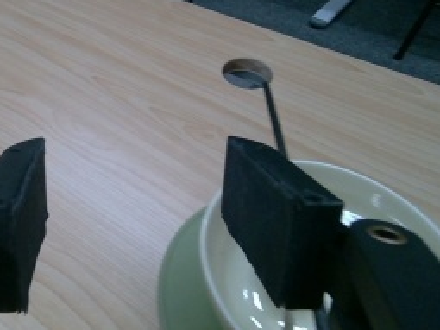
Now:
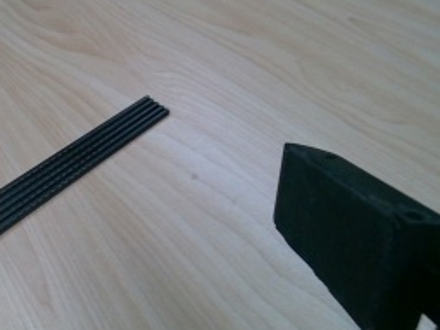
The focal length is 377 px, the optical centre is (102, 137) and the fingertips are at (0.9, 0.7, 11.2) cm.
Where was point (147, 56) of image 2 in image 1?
out of view
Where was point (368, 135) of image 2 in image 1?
[90, 161]
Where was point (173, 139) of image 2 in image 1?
out of view
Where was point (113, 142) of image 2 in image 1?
out of view
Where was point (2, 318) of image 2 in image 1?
out of view
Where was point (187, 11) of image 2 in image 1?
out of view
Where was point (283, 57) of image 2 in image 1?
[44, 110]
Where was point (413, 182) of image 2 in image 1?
[113, 191]
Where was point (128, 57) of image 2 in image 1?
out of view
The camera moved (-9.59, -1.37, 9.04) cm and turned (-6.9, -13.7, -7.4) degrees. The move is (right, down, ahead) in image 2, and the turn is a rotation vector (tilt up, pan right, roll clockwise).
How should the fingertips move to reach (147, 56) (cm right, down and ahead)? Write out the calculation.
Same point in image 1: out of view, so can't triangulate
Estimated depth ≈ 30.2 cm
Right of the camera = (x - centre x) · depth / focal length = (147 - 102) · 30.2 / 377 = 3.6 cm
Down from the camera = (y - centre y) · depth / focal length = (56 - 137) · 30.2 / 377 = -6.5 cm
From the fingertips = (right, down, depth) - fingertips = (3.6, -6.5, 30.2) - (0.9, 0.7, 11.2) = (2.7, -7.2, 19.0) cm
Would closing now pinch that exact spot? no
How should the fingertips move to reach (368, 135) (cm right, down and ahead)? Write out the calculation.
Same point in image 1: (90, 161)
Lens distortion: small
Without the rotation = (90, 161) rotated by (6.9, 13.7, 7.4) degrees = (181, 120)
Disparity in x = 181 - 368 = -187 px
Pixels from centre = 181 - 102 = 79 px
Depth = (focal length · move right - pixels from centre · move ahead) / disparity = (377 · (-9.59) - 79 · 9.04) / (-187) = (-3615.43 - 714.16) / (-187) = -4329.59 / (-187) = 23.2 cm
Right of the camera = (x - centre x) · depth / focal length = (368 - 102) · 23.2 / 377 = 16.4 cm
Down from the camera = (y - centre y) · depth / focal length = (135 - 137) · 23.2 / 377 = -0.1 cm
From the fingertips = (right, down, depth) - fingertips = (16.4, -0.1, 23.2) - (0.9, 0.7, 11.2) = (15.5, -0.8, 12.0) cm
Would closing now pinch that exact spot? no
